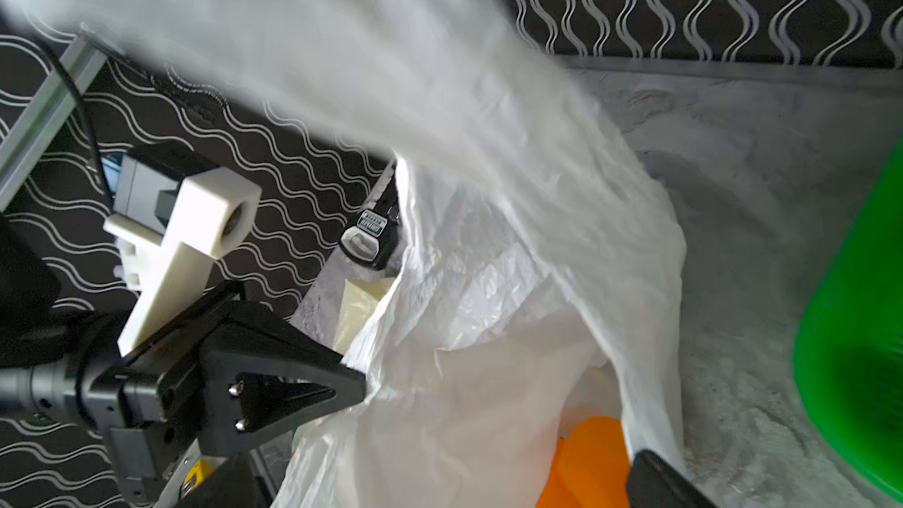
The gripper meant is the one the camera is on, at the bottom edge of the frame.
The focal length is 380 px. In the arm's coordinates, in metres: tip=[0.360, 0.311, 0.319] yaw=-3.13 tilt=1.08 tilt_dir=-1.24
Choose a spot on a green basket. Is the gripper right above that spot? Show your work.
Green basket: pixel (872, 355)
Spot straight below the gripper: (627, 492)
Gap right in the picture ≈ 0.182 m
Gap up in the picture ≈ 0.080 m
Picture right, in the arm's axes = (cos(yaw), sin(yaw)) = (cos(-3.13), sin(-3.13)) = (-1.000, -0.012)
Picture up, in the arm's axes = (-sin(yaw), cos(yaw)) = (0.012, -1.000)
Move = gap right × picture right + gap up × picture up = 0.182 × (-1.000, -0.012) + 0.080 × (0.012, -1.000) = (-0.181, -0.082) m
Target = tip + move = (0.360, 0.311) + (-0.181, -0.082) = (0.179, 0.229) m
Distance to move = √((-0.181)² + (-0.082)²) = 0.199 m
Lined up (within 0.02 m)? 0.199 ≥ 0.02, so no
